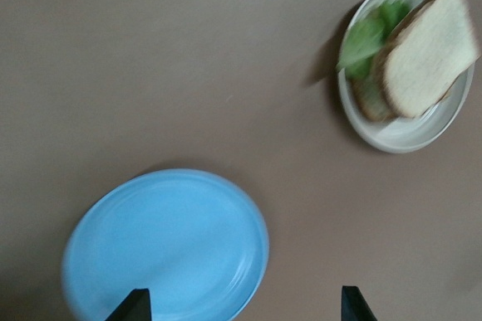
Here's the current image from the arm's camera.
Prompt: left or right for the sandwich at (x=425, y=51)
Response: Compared with the jaws, the sandwich at (x=425, y=51) is off to the right.

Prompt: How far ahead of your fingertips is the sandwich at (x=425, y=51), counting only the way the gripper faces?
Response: The gripper's remaining advance to be level with the sandwich at (x=425, y=51) is 19.3 centimeters.

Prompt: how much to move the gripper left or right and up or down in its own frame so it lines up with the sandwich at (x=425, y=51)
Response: In the end effector's frame, pointing the fingers straight at the sandwich at (x=425, y=51) calls for a shift of 17.7 centimeters right and 17.4 centimeters up.

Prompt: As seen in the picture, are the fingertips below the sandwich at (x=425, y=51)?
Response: Yes.

